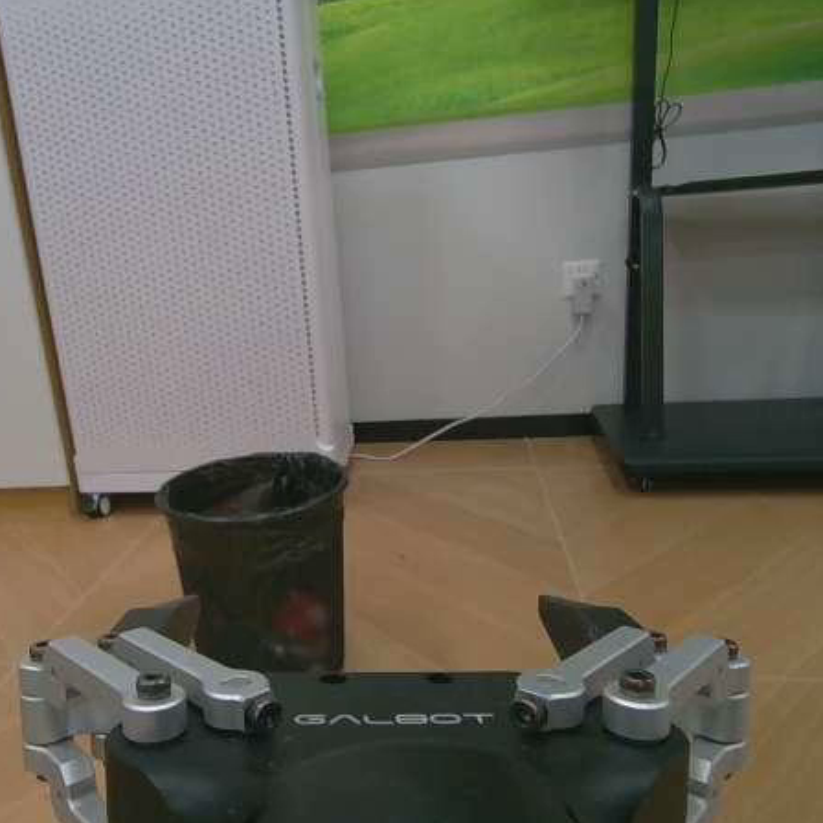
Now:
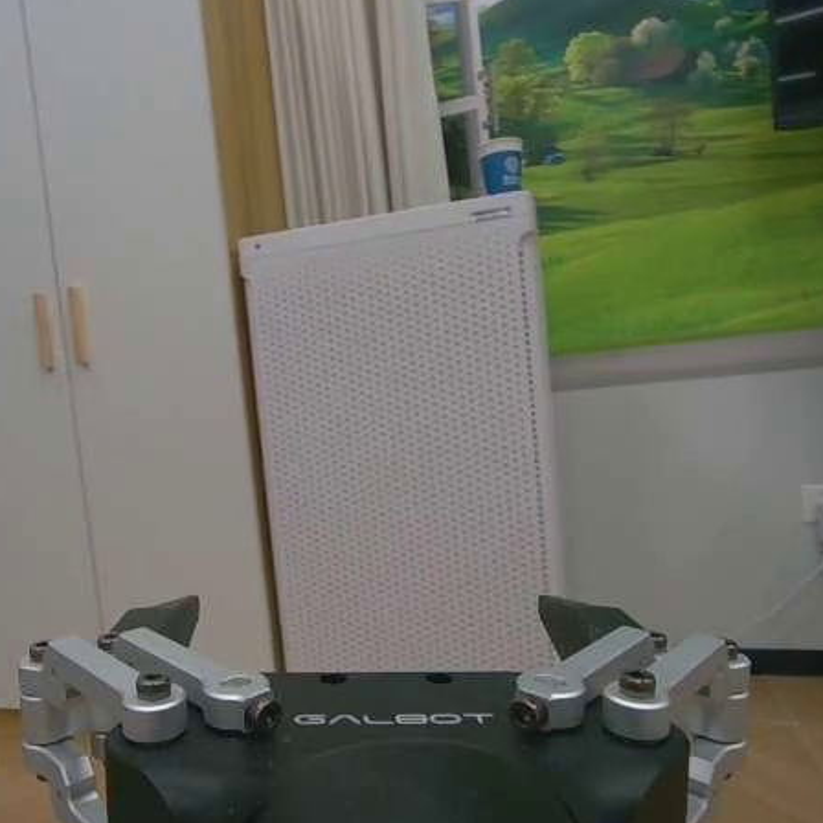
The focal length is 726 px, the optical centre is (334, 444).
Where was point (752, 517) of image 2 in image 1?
[520, 293]
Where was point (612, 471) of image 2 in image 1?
[398, 251]
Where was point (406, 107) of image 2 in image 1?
out of view
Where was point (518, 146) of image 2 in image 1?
out of view
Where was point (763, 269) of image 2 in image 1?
[538, 44]
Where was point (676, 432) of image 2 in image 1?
[456, 211]
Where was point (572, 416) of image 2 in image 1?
[361, 195]
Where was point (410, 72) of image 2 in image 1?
out of view
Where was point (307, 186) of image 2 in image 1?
out of view
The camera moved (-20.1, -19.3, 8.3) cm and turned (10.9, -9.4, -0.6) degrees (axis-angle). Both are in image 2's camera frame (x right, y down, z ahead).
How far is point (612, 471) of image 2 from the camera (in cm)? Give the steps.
In image 1: (398, 251)
Lens distortion: small
Without the rotation = (398, 251) rotated by (-10.9, 9.4, 0.6) degrees = (519, 392)
Disparity in x = 519 - 612 = -93 px
Pixels from centre = 519 - 334 = 185 px
Depth = (focal length * move right - pixels from centre * move ahead) / disparity = (726 * (-20.1) - 185 * 8.3) / (-93) = (-14592.6 - 1535.5) / (-93) = -16128.1 / (-93) = 173.4 cm
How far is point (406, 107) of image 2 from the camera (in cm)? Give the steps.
In image 1: out of view, so can't triangulate
Depth: about 162.4 cm
